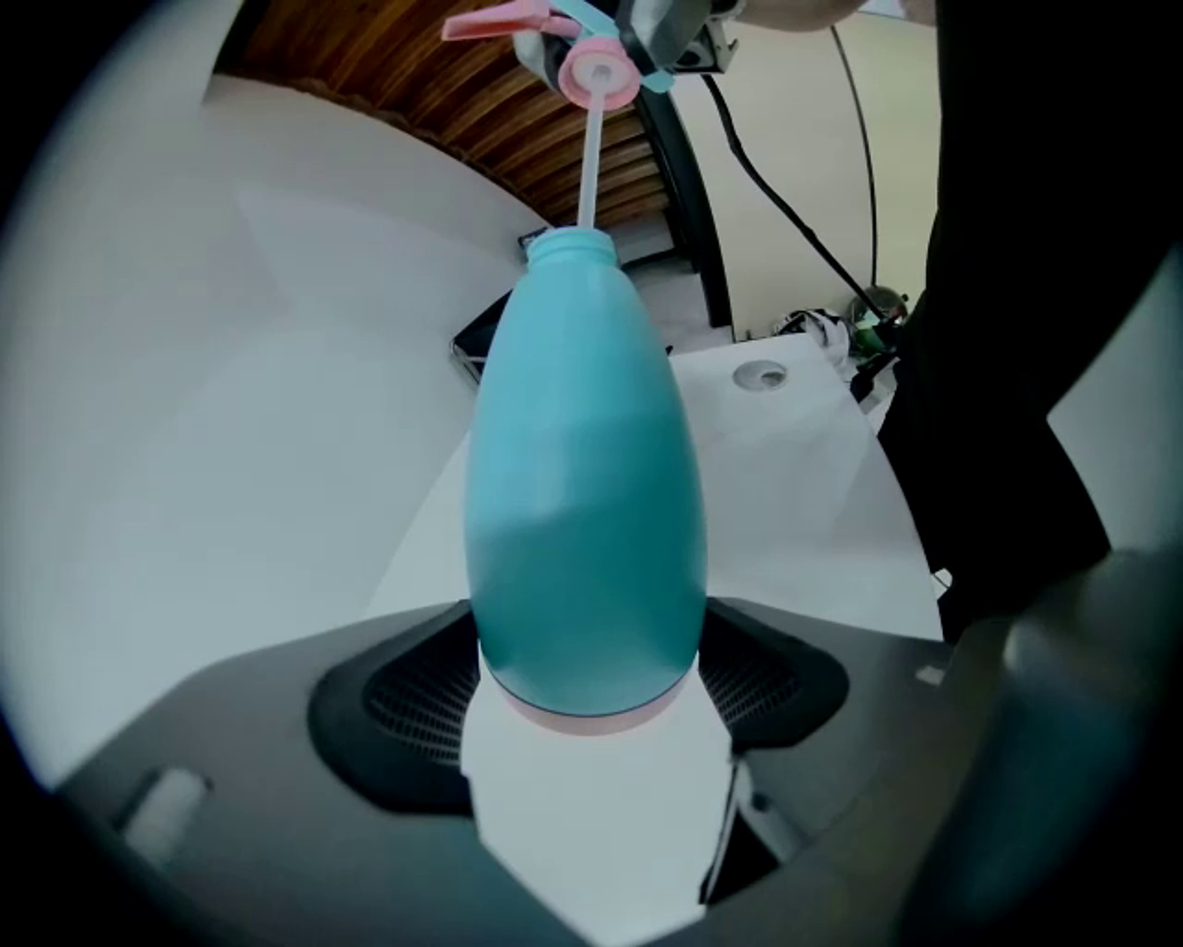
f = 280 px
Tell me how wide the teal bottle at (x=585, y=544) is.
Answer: 5.6 cm
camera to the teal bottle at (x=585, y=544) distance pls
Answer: 5.7 cm
